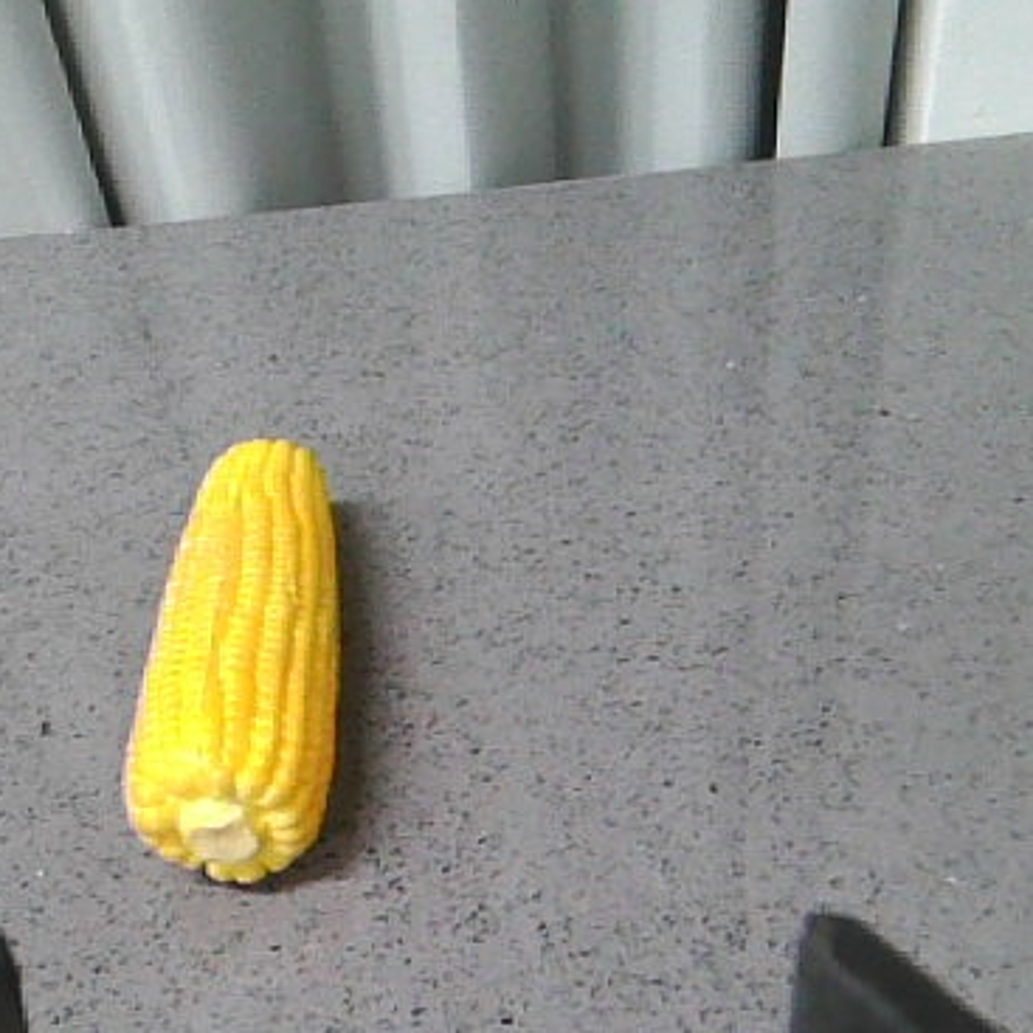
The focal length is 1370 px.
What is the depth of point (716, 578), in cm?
42.3
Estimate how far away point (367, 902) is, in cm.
35.0
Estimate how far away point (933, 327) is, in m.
0.508
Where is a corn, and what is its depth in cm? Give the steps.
Location: (235, 727)
Opposite edges: (152, 642), (335, 675)
Size in pixels = √((335 − 152)² + (675 − 642)²) = 186 px
True size ≈ 4.9 cm
Distance from the camera = focal length × true size / size in pixels = 1370 × 4.9 / 186 = 36.1 cm
